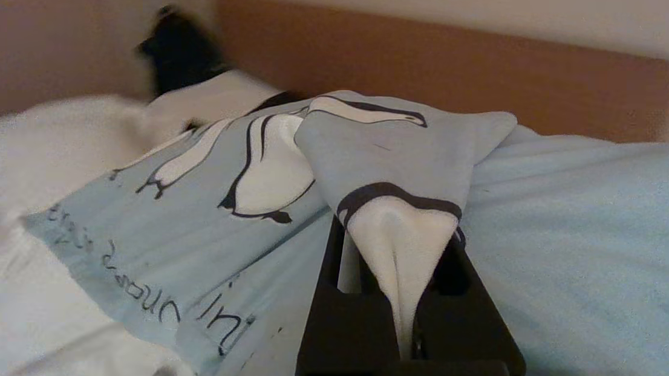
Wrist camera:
Question: I'd like the distance from the camera to the headboard at (453, 76).
Answer: 798 mm

Question: What is the Euclidean distance between the surface at (545, 48) and the surface at (544, 116)?
Answer: 112 mm

Question: Give the depth of the surface at (288, 92) relative to the camera.
Answer: 1403 mm

Question: Need depth of the surface at (3, 91) from the camera.
Answer: 1864 mm

Question: The surface at (259, 70) and the headboard at (453, 76): distance?
Answer: 964 mm

Question: Give me the range from the camera to the surface at (654, 116).
Answer: 528 mm

Question: Give the depth of the surface at (513, 86) relative to the camera.
Answer: 687 mm

